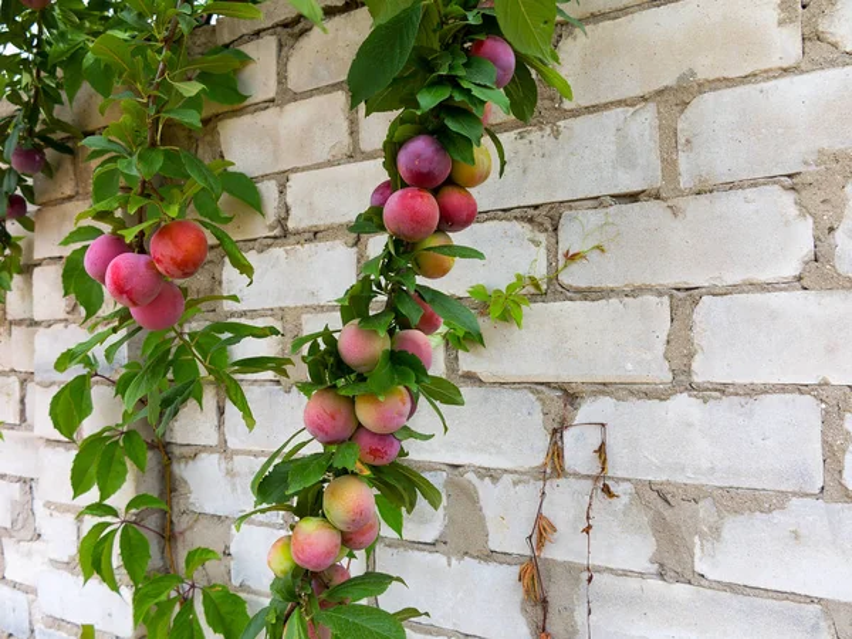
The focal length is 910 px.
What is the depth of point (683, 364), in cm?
88.0
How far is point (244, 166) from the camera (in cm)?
115.3
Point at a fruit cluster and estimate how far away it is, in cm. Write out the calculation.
Position in the image: (149, 271)
Opposite edges: (93, 279), (206, 253)
Size in the image = sqrt((206 - 93)^2 + (279 - 253)^2) = 116 px
True size: about 10.0 cm
Distance = focal length * true size / size in the image = 910 * 10.0 / 116 = 78.4 cm
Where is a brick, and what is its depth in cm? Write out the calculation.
Position in the image: (690, 240)
Opposite edges: (560, 252), (812, 235)
Size in the image = sqrt((812 - 560)^2 + (252 - 235)^2) = 253 px
True size: about 24.3 cm
Distance = focal length * true size / size in the image = 910 * 24.3 / 253 = 87.4 cm
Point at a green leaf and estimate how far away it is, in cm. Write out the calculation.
Position in the image: (361, 587)
Opposite edges: (321, 597), (399, 578)
Size in the image = sqrt((399 - 321)^2 + (597 - 578)^2) = 80 px
True size: about 6.4 cm
Distance = focal length * true size / size in the image = 910 * 6.4 / 80 = 72.8 cm
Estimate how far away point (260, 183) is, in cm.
114.0
